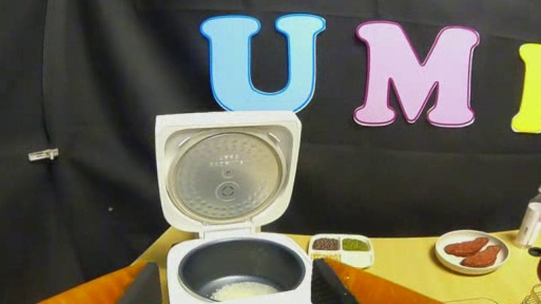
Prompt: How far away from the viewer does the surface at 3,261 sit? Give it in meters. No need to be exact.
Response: Around 0.71 meters

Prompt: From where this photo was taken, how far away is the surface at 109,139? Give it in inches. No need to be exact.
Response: Around 37 inches

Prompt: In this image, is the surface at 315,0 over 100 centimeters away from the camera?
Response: Nope

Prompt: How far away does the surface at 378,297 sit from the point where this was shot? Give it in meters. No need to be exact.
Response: Around 0.11 meters

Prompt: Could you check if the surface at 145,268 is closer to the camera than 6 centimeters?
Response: Nope

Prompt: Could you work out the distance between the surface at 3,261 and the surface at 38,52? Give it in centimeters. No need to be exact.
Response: Around 74 centimeters

